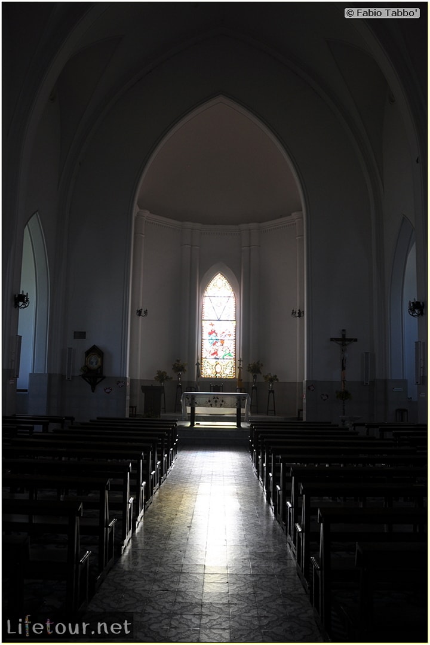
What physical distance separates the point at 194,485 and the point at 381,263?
9.68 meters

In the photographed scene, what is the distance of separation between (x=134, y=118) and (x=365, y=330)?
29.5 ft

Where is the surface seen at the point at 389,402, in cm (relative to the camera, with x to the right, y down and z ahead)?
(465, 215, 1504)

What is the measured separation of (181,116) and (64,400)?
8739 mm

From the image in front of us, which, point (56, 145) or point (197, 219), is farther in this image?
point (197, 219)

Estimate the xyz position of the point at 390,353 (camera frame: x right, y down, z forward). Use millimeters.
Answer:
(4784, 839, 15352)

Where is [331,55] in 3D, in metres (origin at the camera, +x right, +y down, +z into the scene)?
(3.06, -7.00, 14.73)

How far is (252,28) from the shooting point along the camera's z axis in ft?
51.4

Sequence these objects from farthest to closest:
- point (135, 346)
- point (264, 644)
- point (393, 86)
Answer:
point (135, 346) > point (393, 86) > point (264, 644)

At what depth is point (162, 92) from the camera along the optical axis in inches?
640

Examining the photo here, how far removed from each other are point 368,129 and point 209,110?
6.43 meters

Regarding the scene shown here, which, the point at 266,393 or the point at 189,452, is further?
the point at 266,393

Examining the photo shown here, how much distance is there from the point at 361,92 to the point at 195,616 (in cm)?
1471

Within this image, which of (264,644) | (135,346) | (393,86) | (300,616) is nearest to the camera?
(264,644)

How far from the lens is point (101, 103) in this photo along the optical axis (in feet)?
52.0

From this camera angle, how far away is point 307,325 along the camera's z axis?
1580cm

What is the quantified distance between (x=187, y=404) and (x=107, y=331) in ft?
11.6

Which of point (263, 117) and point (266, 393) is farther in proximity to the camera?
point (266, 393)

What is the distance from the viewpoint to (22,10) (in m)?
11.3

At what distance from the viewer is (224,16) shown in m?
15.5

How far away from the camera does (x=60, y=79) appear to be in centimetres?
1499

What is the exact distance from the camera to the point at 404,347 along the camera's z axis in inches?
649

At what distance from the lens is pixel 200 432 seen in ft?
49.1
